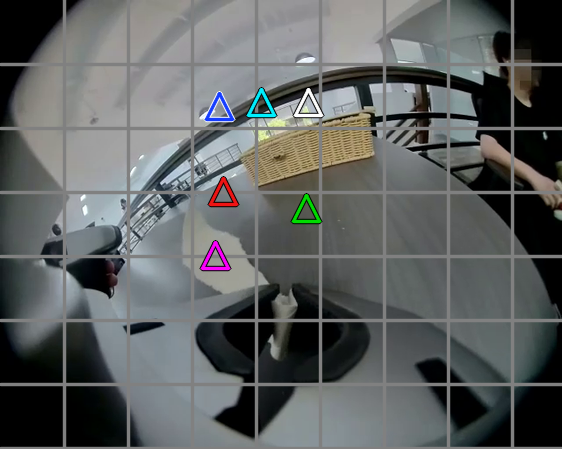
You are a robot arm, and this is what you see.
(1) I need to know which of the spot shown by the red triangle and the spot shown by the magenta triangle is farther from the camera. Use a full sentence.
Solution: Ranking the spot shown by the red triangle and the spot shown by the magenta triangle by depth, the farther comes out as the spot shown by the red triangle.
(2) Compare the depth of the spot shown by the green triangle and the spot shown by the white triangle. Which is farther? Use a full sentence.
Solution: Checking the spot shown by the green triangle against the spot shown by the white triangle, the farther from the camera turns out to be the spot shown by the white triangle.
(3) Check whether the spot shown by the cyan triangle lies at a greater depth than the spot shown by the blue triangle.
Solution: no
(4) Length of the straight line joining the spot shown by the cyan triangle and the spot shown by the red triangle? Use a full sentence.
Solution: The real-world distance between the spot shown by the cyan triangle and the spot shown by the red triangle is approximately 396 millimetres.
